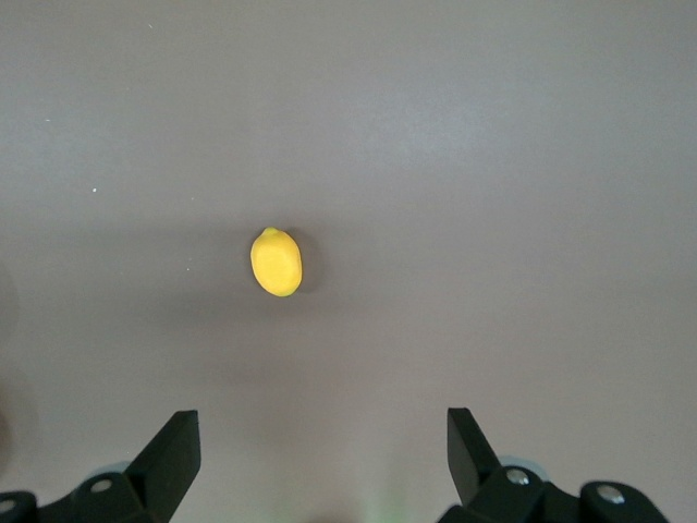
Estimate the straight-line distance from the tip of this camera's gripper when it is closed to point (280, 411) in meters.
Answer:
0.504

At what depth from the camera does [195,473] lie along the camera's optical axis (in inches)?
5.91

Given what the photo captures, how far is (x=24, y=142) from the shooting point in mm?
552

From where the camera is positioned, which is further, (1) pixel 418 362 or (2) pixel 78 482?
(2) pixel 78 482

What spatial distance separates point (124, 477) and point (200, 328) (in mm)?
527

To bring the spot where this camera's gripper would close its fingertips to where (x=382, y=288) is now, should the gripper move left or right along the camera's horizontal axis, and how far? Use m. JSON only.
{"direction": "right", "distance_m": 0.055}

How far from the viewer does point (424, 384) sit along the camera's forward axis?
0.618 m

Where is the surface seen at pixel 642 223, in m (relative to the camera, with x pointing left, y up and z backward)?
(-0.391, 0.053, -0.561)

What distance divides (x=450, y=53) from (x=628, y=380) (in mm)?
525

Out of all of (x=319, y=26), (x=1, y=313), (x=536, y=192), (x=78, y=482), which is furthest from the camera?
(x=78, y=482)

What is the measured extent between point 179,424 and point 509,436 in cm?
61.3

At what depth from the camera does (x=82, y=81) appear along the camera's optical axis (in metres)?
0.534

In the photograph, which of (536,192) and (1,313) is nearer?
(536,192)

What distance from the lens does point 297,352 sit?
2.003 ft

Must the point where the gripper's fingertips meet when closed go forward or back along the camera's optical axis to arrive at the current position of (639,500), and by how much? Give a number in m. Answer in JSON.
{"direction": "back", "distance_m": 0.070}

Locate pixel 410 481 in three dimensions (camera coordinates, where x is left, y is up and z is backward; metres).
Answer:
(-0.092, -0.340, -0.654)

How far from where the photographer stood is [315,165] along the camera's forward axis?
552 millimetres

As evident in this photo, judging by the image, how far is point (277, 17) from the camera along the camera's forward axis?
51.4 cm

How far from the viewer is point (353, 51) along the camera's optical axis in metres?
0.521

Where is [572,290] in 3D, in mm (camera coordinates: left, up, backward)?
(-307, -38, -583)

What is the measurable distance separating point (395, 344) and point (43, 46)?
602 millimetres

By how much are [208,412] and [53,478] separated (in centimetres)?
28.5

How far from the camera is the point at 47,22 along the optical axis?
520 millimetres

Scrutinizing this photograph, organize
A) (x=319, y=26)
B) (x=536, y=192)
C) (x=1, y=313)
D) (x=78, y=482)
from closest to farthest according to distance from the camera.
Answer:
1. (x=319, y=26)
2. (x=536, y=192)
3. (x=1, y=313)
4. (x=78, y=482)

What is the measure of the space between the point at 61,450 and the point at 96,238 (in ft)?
1.151

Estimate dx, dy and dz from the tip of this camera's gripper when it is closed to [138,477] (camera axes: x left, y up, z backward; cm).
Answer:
(4.7, 0.1, 5.0)

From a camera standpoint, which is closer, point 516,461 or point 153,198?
point 153,198
